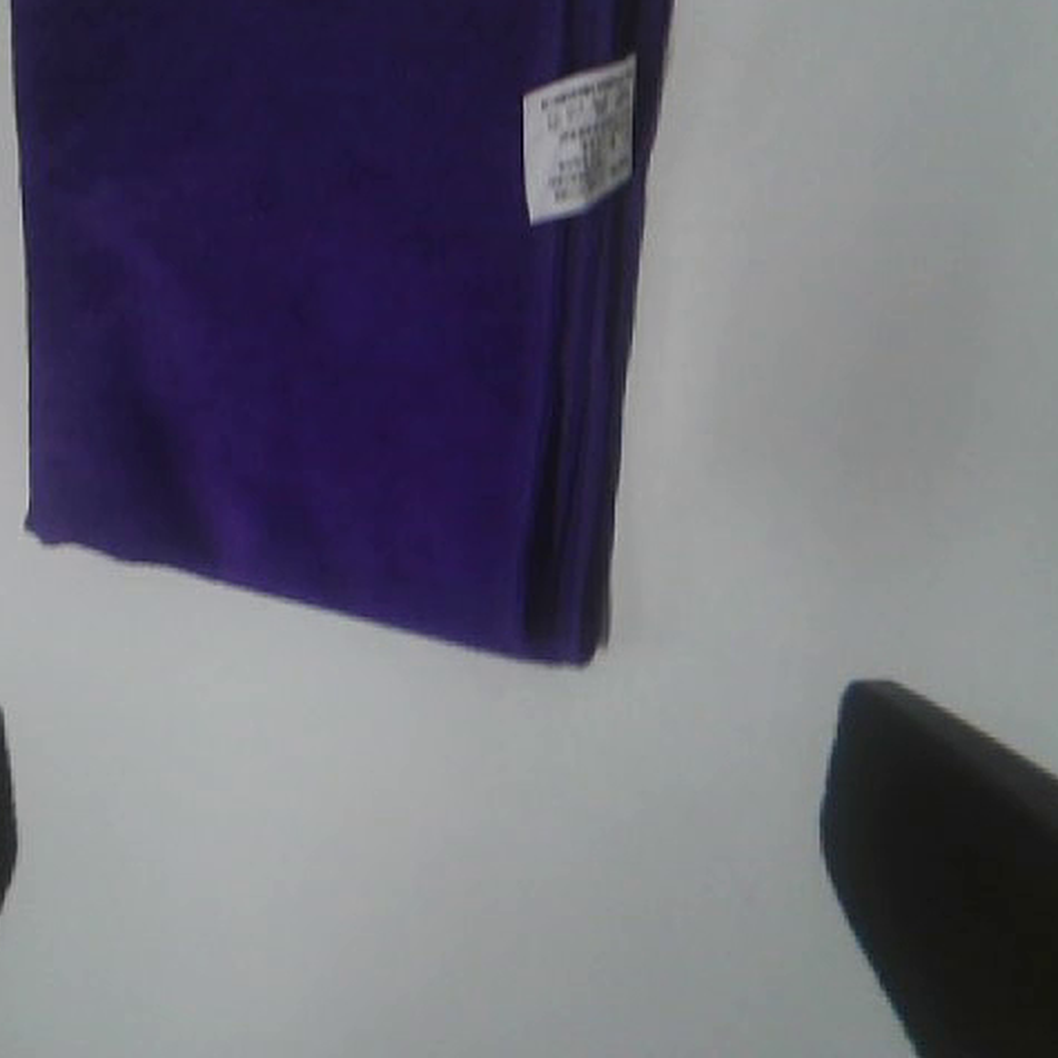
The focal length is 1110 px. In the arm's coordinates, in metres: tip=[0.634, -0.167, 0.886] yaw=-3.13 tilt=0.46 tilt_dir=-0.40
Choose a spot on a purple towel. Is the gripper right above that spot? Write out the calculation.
Purple towel: pixel (328, 379)
Where the gripper would land: (655, 527)
Offset right in the picture ≈ -0.079 m
Offset up in the picture ≈ 0.029 m
Picture right, in the arm's axes = (cos(yaw), sin(yaw)) = (cos(-3.13), sin(-3.13)) = (-1.000, -0.012)
Picture up, in the arm's axes = (-sin(yaw), cos(yaw)) = (0.012, -1.000)
Move = offset right × picture right + offset up × picture up = -0.079 × (-1.000, -0.012) + 0.029 × (0.012, -1.000) = (0.079, -0.028) m
New position = tip + move = (0.634, -0.167) + (0.079, -0.028) = (0.713, -0.195) m
Distance to move = √(0.079² + (-0.028)²) = 0.084 m
Lined up (within 0.02 m)? 0.084 ≥ 0.02, so no
